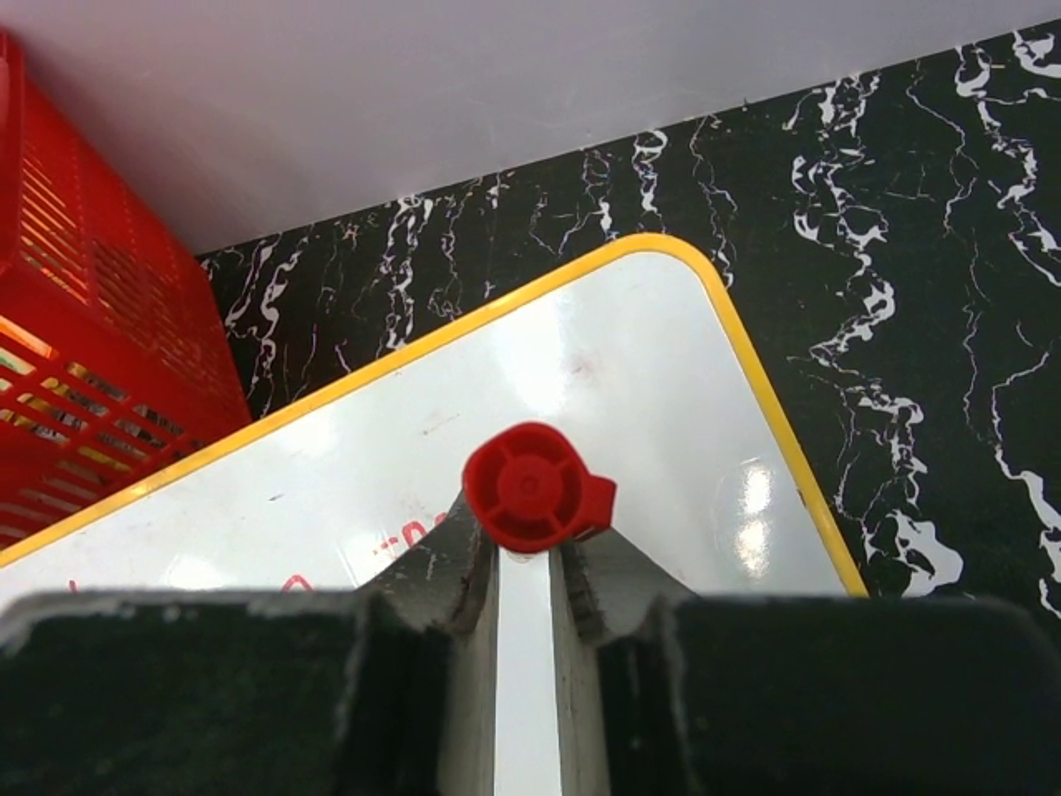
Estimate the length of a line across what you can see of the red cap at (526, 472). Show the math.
Physical size ≈ 1.8 cm
Edge pixels: (500, 432), (570, 537)
Size in the image = √((570 − 500)² + (537 − 432)²) = 126 px
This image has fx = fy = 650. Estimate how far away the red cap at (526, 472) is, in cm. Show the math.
Depth = focal length × physical size / size in the image = 650 × 1.8 / 126 = 9.3 cm
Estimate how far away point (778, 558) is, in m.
0.209
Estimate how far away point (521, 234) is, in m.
0.512
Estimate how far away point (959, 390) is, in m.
0.337
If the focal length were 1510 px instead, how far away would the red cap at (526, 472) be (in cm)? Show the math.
Depth = focal length × physical size / size in the image = 1510 × 1.8 / 126 = 21.6 cm
